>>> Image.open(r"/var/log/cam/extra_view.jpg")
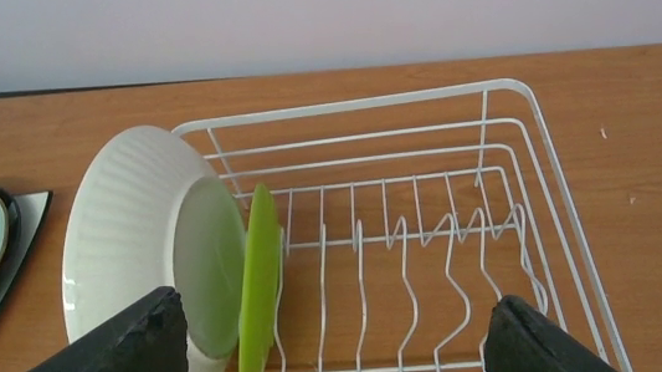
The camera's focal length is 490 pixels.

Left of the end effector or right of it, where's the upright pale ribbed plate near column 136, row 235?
Left, no doubt.

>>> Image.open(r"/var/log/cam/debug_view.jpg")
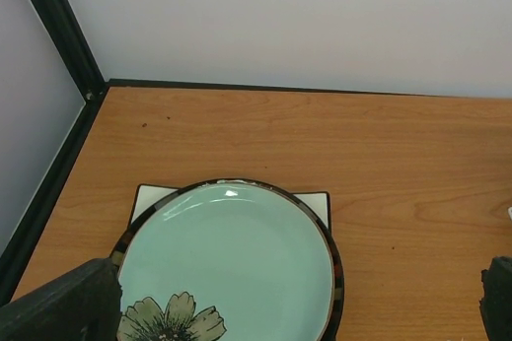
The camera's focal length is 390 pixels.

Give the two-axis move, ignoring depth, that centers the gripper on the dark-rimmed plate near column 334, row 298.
Move 3.3 centimetres right and 20.0 centimetres down.

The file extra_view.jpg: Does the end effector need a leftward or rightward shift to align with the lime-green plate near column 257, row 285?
Left, judging by the image.

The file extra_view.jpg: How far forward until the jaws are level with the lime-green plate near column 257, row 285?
Roughly 15.4 centimetres.

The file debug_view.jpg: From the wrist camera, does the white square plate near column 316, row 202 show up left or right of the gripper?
I'd say right.

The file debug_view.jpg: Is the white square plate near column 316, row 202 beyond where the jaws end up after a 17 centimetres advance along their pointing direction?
Yes

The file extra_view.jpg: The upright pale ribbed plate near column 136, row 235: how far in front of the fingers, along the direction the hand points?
Looks like 14.4 centimetres.

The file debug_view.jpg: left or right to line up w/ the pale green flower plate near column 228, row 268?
left

